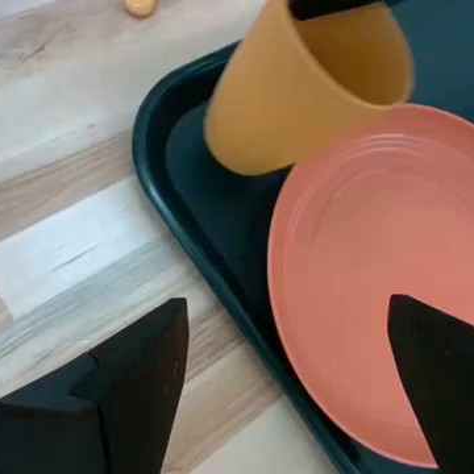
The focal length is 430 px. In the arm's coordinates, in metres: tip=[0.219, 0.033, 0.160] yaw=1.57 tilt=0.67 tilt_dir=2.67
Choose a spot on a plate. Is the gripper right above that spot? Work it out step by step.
Plate: pixel (412, 215)
Spot straight below the gripper: (173, 333)
Gap right in the image ≈ 0.184 m
Gap up in the image ≈ 0.092 m
Image right, in the arm's axes = (cos(yaw), sin(yaw)) = (cos(1.57), sin(1.57)) = (0.001, 1.000)
Image up, in the arm's axes = (-sin(yaw), cos(yaw)) = (-1.000, 0.001)
Move = gap right × image right + gap up × image up = 0.184 × (0.001, 1.000) + 0.092 × (-1.000, 0.001) = (-0.092, 0.184) m
New position = tip + move = (0.219, 0.033) + (-0.092, 0.184) = (0.127, 0.217) m
Length of the move = √((-0.092)² + 0.184²) = 0.206 m
Lined up (within 0.02 m)? 0.206 ≥ 0.02, so no
